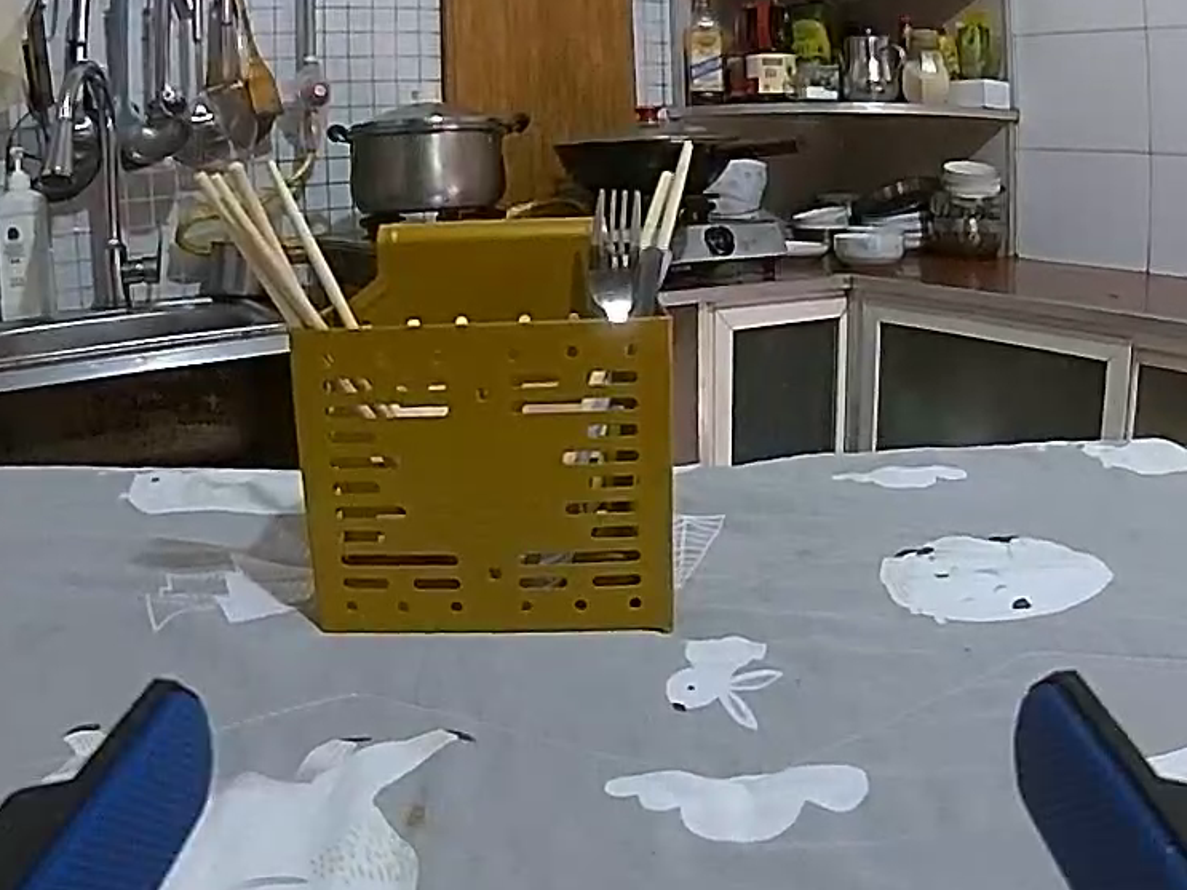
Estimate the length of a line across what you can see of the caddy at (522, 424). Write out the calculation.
True size: about 15.0 cm
Edge pixels: (297, 427), (672, 423)
Size in pixels = sqrt((672 - 297)^2 + (427 - 423)^2) = 375 px
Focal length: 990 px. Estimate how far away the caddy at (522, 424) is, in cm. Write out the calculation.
Depth = focal length * true size / size in pixels = 990 * 15.0 / 375 = 39.6 cm
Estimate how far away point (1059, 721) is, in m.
0.093
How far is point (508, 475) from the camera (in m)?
0.387
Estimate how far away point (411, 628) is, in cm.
39.9
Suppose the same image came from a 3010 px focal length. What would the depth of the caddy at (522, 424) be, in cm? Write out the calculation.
Depth = focal length * true size / size in pixels = 3010 * 15.0 / 375 = 120.4 cm
